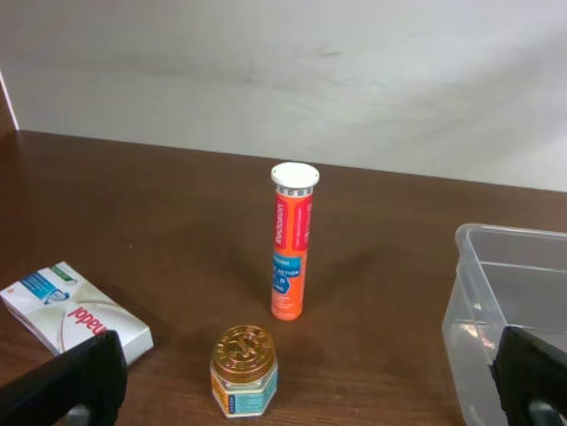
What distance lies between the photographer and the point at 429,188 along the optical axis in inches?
22.50

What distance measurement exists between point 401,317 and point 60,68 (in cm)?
63.5

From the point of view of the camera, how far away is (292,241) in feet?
0.97

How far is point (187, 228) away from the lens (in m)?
0.45

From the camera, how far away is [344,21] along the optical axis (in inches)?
20.74

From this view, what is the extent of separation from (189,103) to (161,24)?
11.7 cm

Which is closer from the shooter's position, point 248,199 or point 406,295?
point 406,295

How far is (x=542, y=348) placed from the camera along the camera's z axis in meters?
0.07

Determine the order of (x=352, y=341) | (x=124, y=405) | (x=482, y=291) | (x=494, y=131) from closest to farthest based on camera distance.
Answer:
(x=482, y=291)
(x=124, y=405)
(x=352, y=341)
(x=494, y=131)

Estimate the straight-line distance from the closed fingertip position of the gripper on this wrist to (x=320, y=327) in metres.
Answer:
0.24

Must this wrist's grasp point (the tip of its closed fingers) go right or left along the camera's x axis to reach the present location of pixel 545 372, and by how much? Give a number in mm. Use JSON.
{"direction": "right", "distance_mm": 45}

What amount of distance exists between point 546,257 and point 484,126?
12.97 inches

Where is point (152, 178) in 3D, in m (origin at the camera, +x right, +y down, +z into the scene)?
(-0.185, -0.050, 0.563)

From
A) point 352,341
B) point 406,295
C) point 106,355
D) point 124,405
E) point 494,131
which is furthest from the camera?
point 494,131

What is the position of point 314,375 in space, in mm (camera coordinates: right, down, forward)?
(24, 123, 288)

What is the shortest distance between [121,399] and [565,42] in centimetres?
63.8

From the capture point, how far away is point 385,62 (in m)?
0.54

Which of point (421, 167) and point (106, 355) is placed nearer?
point (106, 355)

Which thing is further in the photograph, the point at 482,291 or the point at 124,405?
the point at 124,405

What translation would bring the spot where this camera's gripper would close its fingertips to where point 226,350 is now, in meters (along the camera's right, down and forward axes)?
(-0.043, 0.053, 0.150)

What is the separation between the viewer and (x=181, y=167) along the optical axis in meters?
0.59

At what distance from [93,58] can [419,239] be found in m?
0.56

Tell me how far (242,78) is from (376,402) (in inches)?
19.09

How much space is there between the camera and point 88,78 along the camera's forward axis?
0.64m

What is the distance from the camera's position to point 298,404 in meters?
0.27

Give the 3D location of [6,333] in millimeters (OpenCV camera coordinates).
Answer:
(-216, 94, 316)

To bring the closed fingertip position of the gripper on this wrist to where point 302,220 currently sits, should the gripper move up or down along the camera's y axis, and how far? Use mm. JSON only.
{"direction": "up", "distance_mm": 28}
